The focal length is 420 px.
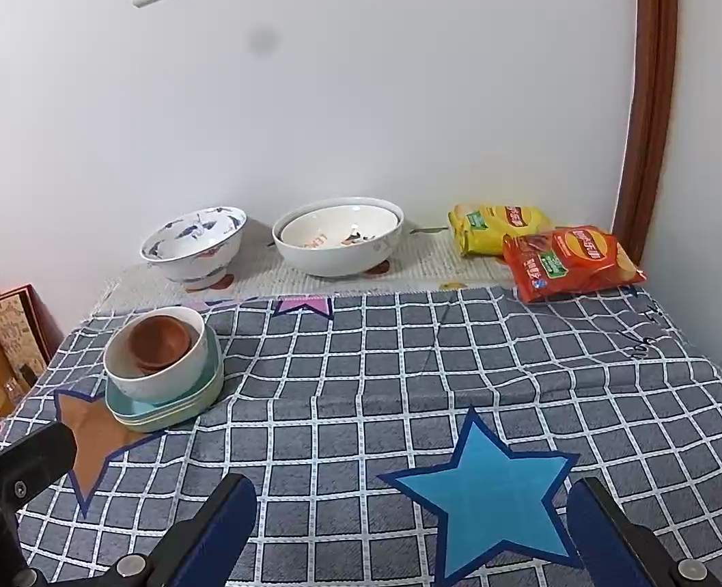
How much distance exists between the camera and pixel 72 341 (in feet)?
1.809

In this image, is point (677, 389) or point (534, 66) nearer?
point (677, 389)

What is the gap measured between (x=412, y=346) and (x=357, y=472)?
0.173 m

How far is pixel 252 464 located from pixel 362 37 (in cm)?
61.4

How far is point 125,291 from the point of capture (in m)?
0.669

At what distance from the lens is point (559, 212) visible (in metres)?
0.727

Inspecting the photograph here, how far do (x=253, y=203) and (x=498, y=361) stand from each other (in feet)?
1.635

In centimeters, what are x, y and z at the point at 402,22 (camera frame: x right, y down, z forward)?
(4.9, -43.5, 56.7)

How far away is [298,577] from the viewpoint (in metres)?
0.260

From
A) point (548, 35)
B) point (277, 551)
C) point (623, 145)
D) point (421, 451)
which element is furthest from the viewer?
point (623, 145)

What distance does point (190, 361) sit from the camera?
39.5 cm

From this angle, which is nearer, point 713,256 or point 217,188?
point 713,256

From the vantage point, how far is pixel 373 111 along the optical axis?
2.119ft

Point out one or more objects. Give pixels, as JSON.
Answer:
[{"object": "large white bowl", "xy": [339, 236]}, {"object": "blue-patterned bowl", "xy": [192, 245]}]

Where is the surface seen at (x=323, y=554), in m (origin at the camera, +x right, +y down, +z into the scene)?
(-0.034, 0.194, 0.274)

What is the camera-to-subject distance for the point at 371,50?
594 mm

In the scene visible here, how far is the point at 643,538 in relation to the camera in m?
0.066

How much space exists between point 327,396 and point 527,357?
222 millimetres
